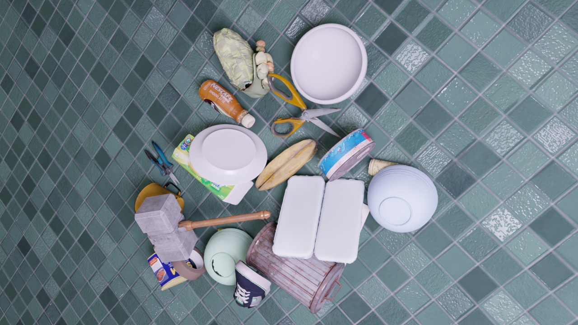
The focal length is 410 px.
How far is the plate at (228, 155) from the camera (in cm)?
100.7
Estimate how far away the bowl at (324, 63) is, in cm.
93.9
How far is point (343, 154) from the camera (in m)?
0.882
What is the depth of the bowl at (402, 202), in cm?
87.1
